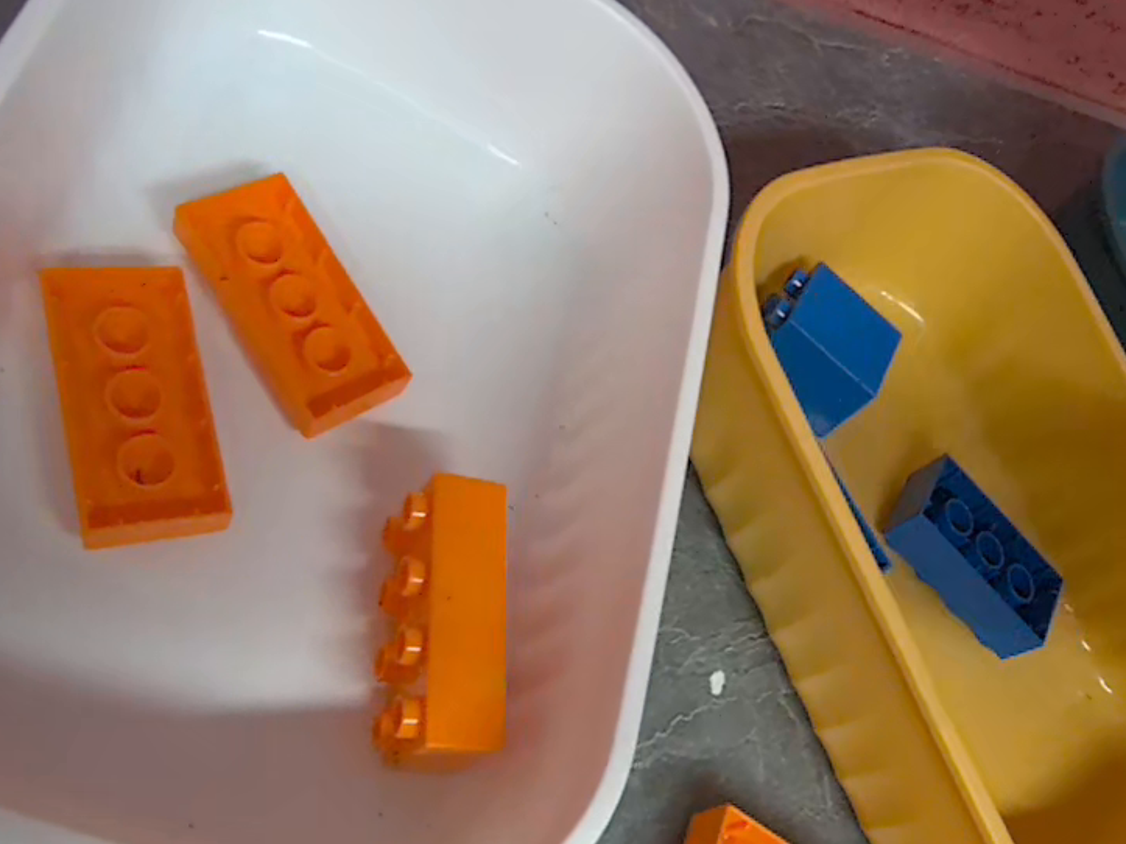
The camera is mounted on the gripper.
The real-world length of the orange brick @ <316, 344> comes to approximately 67 millimetres.
The camera sees the white container at a depth of 235 millimetres.
A straight line from the white container @ <109, 715> to the orange brick @ <316, 344> would be 100 millimetres long.
The depth at the blue brick @ <950, 533> is 362 millimetres.
